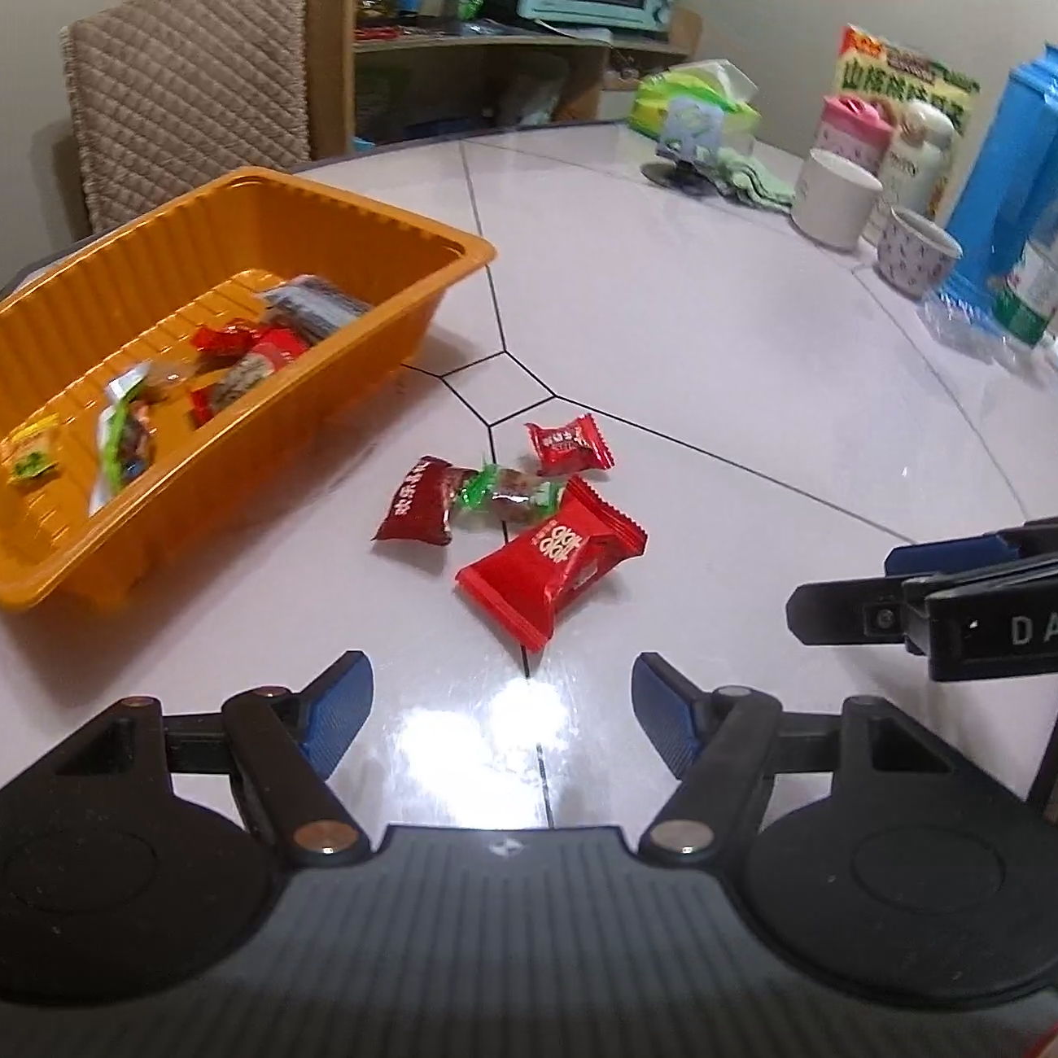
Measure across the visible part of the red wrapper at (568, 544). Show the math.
Physical size: about 6.4 cm
Edge pixels: (493, 615), (610, 506)
Size in the image = sqrt((610 - 493)^2 + (615 - 506)^2) = 160 px
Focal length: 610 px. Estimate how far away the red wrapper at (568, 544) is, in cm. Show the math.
Distance = focal length * physical size / size in the image = 610 * 6.4 / 160 = 24.4 cm
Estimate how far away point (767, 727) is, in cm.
8.4
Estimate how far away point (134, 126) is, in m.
0.727
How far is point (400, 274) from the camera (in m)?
0.319
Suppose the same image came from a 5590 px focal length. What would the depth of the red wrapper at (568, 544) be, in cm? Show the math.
Distance = focal length * physical size / size in the image = 5590 * 6.4 / 160 = 223.6 cm
